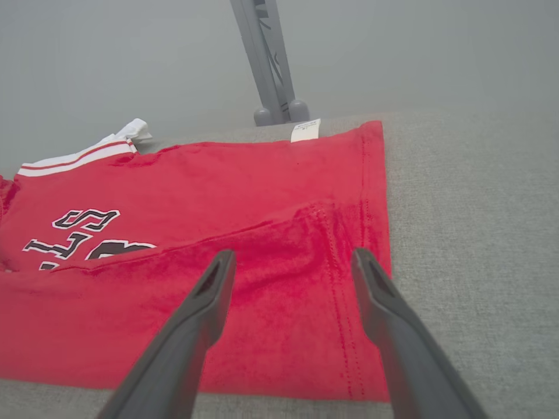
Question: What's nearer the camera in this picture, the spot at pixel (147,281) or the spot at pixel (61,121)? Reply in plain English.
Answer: The spot at pixel (147,281).

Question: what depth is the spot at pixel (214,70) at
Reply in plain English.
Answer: The camera is 56.9 cm from the spot at pixel (214,70).

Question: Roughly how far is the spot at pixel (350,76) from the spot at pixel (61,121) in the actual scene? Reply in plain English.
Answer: Roughly 66.4 cm in a straight line.

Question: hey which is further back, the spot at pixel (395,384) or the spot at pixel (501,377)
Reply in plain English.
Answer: My answer is the spot at pixel (501,377).

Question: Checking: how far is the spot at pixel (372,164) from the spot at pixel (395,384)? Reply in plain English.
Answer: Best guess: 17.6 cm.

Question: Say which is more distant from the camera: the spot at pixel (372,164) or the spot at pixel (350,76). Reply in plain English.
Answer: The spot at pixel (350,76) sits farther back.

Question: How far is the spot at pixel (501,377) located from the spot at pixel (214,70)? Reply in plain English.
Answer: About 60.8 cm.

